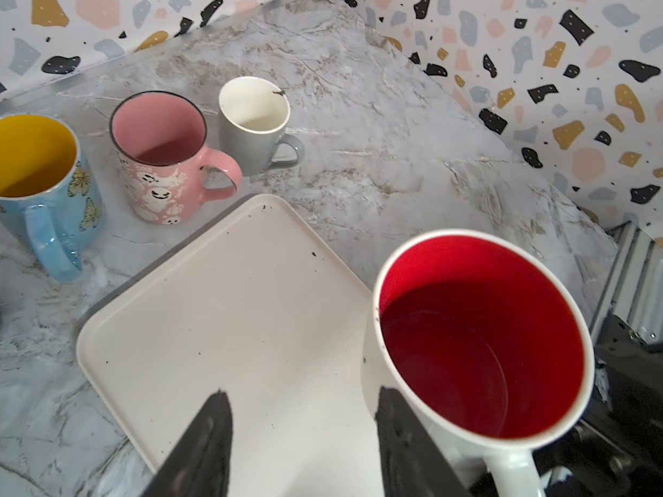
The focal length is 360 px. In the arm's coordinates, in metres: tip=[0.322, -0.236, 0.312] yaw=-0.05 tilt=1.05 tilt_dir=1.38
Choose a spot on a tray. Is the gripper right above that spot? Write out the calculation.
Tray: at (246, 318)
Where the gripper would land: (224, 444)
Gap right in the image ≈ 0.010 m
Gap up in the image ≈ 0.110 m
Image right, in the arm's axes = (cos(yaw), sin(yaw)) = (cos(-0.05), sin(-0.05)) = (0.999, -0.050)
Image up, in the arm's axes = (-sin(yaw), cos(yaw)) = (0.050, 0.999)
Move = gap right × image right + gap up × image up = 0.010 × (0.999, -0.050) + 0.110 × (0.050, 0.999) = (0.015, 0.109) m
New position = tip + move = (0.322, -0.236) + (0.015, 0.109) = (0.337, -0.127) m
Distance to move = √(0.015² + 0.109²) = 0.110 m
Lined up (within 0.02 m)? 0.110 ≥ 0.02, so no
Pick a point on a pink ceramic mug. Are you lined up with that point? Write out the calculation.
Pink ceramic mug: at (159, 130)
Where the gripper would land: (224, 444)
Gap right in the image ≈ -0.104 m
Gap up in the image ≈ 0.264 m
Image right, in the arm's axes = (cos(yaw), sin(yaw)) = (cos(-0.05), sin(-0.05)) = (0.999, -0.050)
Image up, in the arm's axes = (-sin(yaw), cos(yaw)) = (0.050, 0.999)
Move = gap right × image right + gap up × image up = -0.104 × (0.999, -0.050) + 0.264 × (0.050, 0.999) = (-0.091, 0.269) m
New position = tip + move = (0.322, -0.236) + (-0.091, 0.269) = (0.231, 0.033) m
Distance to move = √((-0.091)² + 0.269²) = 0.284 m
Lined up (within 0.02 m)? 0.284 ≥ 0.02, so no
